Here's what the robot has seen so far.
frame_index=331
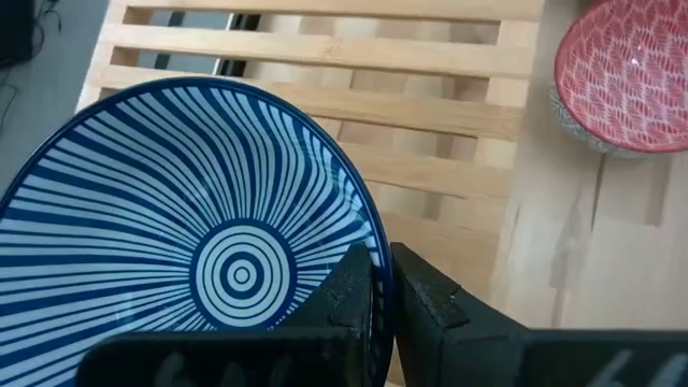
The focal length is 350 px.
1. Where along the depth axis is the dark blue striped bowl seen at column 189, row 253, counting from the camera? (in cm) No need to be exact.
14 cm.
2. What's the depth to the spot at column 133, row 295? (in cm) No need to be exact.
13 cm.
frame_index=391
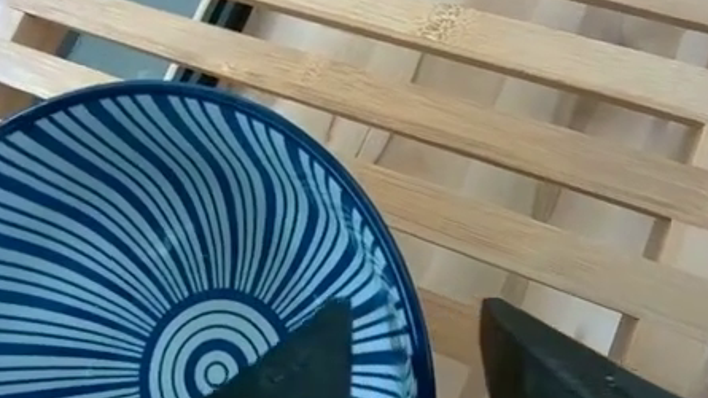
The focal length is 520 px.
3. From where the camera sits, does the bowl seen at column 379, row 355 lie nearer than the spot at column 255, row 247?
Yes.
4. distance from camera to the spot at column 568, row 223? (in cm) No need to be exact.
30 cm.
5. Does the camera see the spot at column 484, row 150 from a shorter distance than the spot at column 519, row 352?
No.
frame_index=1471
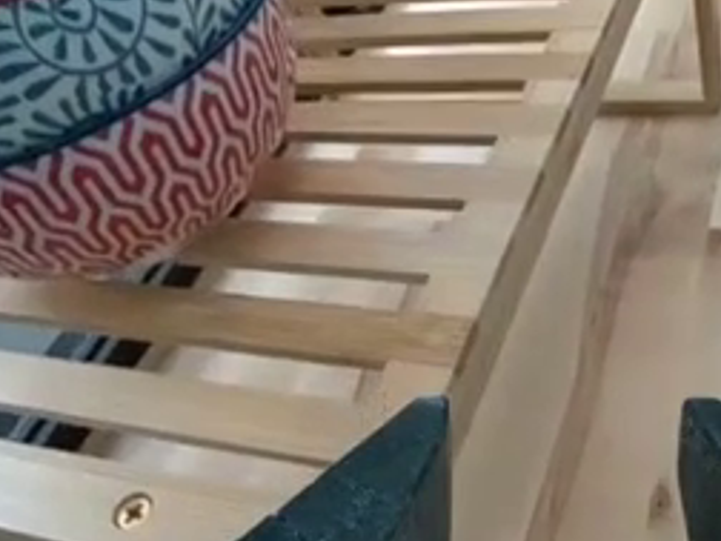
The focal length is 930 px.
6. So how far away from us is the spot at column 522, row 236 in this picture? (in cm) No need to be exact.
23 cm.
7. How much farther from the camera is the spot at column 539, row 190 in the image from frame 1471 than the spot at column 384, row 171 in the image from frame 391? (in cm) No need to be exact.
9 cm.
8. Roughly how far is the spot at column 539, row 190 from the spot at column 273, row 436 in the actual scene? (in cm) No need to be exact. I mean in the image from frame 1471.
9 cm.
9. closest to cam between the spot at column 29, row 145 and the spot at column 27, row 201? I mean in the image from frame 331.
The spot at column 27, row 201.
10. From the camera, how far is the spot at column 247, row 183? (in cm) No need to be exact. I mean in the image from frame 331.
13 cm.
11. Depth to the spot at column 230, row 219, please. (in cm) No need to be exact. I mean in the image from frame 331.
14 cm.
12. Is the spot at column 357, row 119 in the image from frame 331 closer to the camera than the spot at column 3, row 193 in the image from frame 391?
No.
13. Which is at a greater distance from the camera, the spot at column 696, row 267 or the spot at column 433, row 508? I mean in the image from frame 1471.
The spot at column 696, row 267.
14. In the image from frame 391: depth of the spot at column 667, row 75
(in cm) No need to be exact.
14 cm.
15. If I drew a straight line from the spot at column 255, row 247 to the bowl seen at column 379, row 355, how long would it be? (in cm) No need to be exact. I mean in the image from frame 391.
4 cm.
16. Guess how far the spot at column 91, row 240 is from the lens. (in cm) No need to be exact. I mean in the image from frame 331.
13 cm.
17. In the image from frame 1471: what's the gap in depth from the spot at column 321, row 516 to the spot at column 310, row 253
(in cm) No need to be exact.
17 cm.
